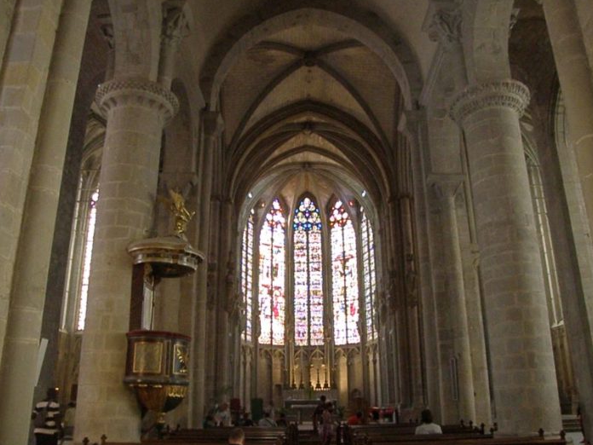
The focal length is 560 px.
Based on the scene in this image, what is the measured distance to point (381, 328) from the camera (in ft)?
94.9

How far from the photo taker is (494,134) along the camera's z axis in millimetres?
9637

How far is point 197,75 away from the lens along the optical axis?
50.4 ft

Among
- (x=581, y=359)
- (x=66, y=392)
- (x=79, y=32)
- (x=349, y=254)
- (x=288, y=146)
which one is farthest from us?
(x=349, y=254)

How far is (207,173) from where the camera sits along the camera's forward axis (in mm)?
15758

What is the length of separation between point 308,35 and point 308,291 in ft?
62.0

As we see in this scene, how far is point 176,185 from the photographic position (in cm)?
1394

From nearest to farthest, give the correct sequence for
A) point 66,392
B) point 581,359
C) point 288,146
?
1. point 581,359
2. point 66,392
3. point 288,146

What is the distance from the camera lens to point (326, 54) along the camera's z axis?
842 inches

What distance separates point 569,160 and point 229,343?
15.9m

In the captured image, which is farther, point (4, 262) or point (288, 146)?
point (288, 146)

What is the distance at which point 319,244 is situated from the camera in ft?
120

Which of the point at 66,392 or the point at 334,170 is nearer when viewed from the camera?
the point at 66,392

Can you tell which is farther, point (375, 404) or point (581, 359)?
point (375, 404)

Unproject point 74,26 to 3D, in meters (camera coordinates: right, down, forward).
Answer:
(-2.44, -2.15, 6.23)

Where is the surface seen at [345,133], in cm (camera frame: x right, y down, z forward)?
(227, -413, 2618)

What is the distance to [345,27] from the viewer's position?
17215mm

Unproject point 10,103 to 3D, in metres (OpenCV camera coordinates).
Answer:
(-2.71, -1.13, 5.38)

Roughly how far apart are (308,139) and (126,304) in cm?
2189

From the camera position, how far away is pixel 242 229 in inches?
1270

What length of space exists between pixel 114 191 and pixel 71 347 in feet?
60.7

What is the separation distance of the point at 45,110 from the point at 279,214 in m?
30.8

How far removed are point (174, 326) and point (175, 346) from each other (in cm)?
443
